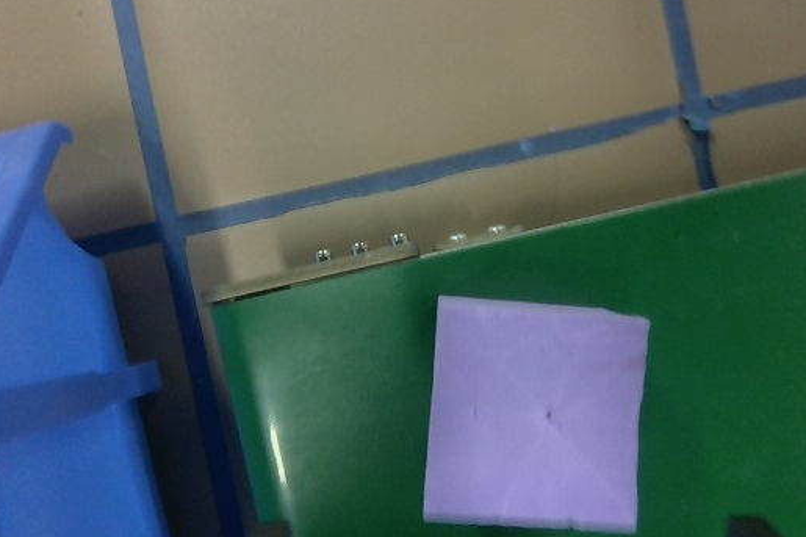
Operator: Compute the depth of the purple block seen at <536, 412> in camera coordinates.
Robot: Looks like 24.4 centimeters.
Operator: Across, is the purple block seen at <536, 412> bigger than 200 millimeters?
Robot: No.
